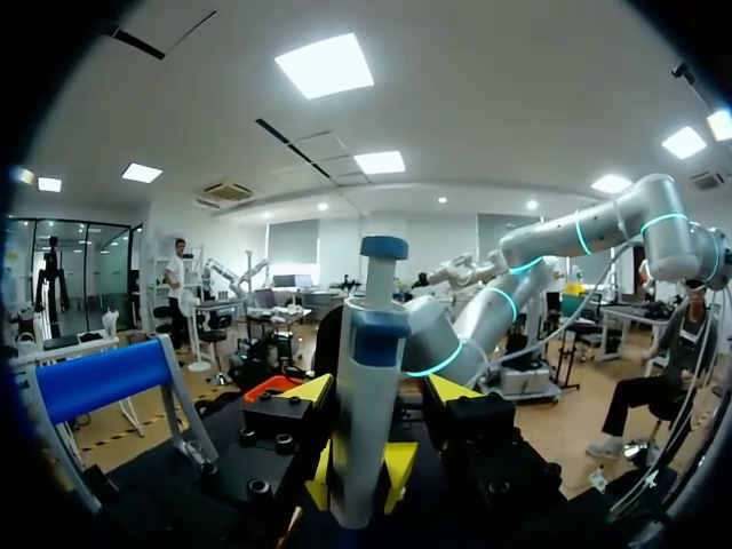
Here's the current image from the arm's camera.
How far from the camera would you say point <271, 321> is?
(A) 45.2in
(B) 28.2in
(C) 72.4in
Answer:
(C)
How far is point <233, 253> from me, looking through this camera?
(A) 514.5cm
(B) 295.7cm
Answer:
(A)
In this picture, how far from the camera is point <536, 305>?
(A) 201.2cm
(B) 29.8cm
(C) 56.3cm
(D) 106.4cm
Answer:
(A)
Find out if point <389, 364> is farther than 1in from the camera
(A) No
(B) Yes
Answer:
(B)
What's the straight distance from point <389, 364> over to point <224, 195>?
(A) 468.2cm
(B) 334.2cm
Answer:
(A)
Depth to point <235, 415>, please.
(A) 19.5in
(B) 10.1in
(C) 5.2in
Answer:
(A)
